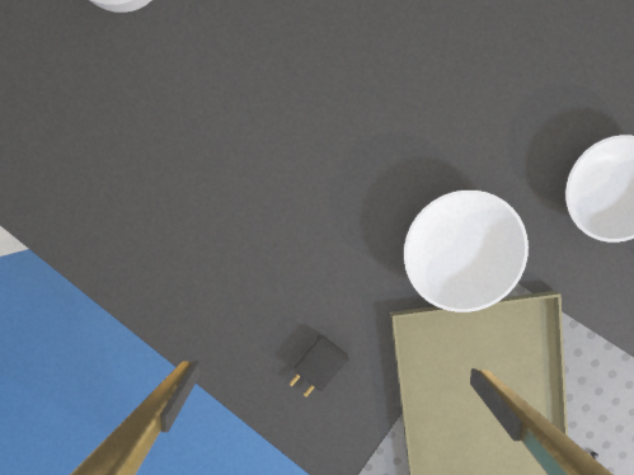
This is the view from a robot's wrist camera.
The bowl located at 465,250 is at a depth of 42 cm.
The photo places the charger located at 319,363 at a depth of 43 cm.
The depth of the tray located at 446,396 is 44 cm.
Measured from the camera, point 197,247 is 42 cm away.
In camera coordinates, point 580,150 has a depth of 41 cm.
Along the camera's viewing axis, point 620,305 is 43 cm out.
